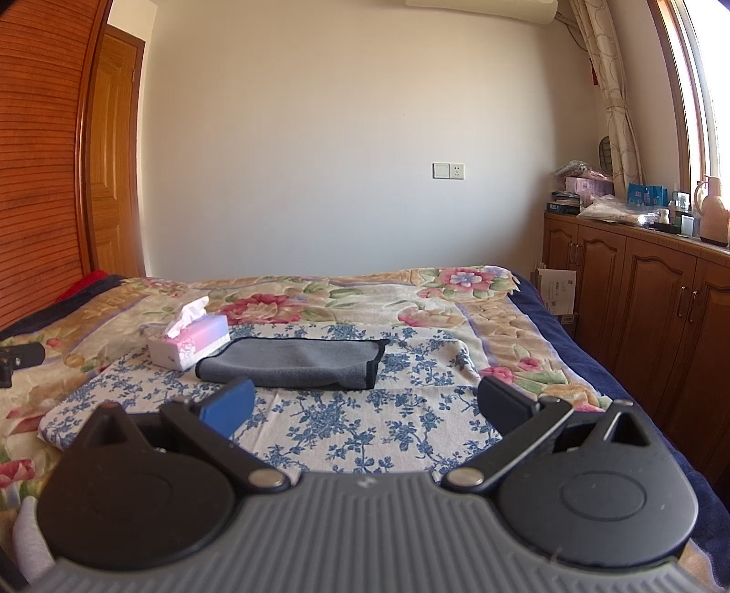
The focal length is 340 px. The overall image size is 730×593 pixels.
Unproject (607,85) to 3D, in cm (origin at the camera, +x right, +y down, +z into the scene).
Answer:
(119.9, -107.8, 111.3)

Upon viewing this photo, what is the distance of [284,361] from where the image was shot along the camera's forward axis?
1.772ft

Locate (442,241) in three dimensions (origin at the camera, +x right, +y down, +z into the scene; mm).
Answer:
(404, -320, 1803)

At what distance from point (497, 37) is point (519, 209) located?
3.481ft

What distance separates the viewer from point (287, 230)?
182.6cm

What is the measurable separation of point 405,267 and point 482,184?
0.63 metres

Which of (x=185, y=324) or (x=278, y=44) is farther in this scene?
(x=278, y=44)

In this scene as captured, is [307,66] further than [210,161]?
No

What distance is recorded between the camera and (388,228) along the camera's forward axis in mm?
1797

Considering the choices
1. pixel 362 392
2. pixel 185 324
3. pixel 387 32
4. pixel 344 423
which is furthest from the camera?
pixel 387 32

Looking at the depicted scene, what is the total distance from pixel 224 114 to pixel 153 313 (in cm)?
136.2

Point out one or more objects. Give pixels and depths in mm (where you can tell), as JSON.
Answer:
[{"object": "folded grey microfibre towel", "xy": [292, 363]}, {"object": "pink-white tissue box", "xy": [192, 342], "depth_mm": 537}]

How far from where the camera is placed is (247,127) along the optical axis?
5.388ft

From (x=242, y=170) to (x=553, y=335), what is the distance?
1742mm

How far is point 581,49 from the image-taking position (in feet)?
4.40

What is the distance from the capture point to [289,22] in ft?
4.68

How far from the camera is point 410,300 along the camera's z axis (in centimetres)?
92.7

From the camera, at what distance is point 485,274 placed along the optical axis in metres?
1.06
